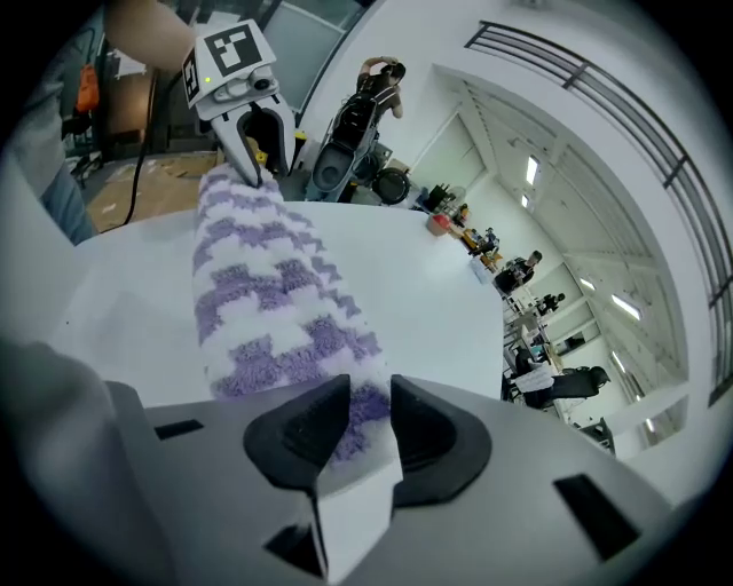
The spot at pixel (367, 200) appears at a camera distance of 2.04 m.
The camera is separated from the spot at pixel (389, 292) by 0.30 m.
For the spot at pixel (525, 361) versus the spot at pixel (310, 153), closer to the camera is the spot at pixel (525, 361).
